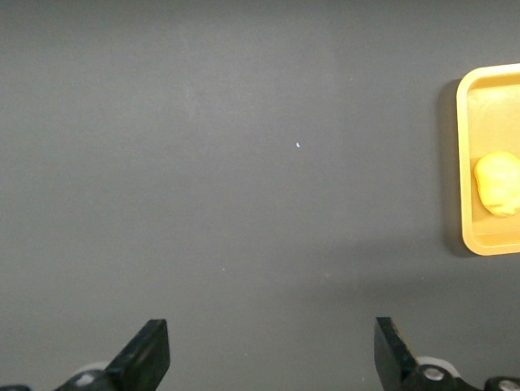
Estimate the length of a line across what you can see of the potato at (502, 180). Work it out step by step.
Actual span ≈ 9.2 cm
Endpoints: (497, 151), (509, 216)
Apparent span = √((509 − 497)² + (216 − 151)²) = 66 px
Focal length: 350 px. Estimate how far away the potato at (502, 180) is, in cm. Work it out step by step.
Distance = focal length × actual span / apparent span = 350 × 9.2 / 66 = 48.8 cm
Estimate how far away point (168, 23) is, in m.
0.491
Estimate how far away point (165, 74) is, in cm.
50.1
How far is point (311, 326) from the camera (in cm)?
55.2
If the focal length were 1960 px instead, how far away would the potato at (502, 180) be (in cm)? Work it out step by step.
Distance = focal length × actual span / apparent span = 1960 × 9.2 / 66 = 273.2 cm
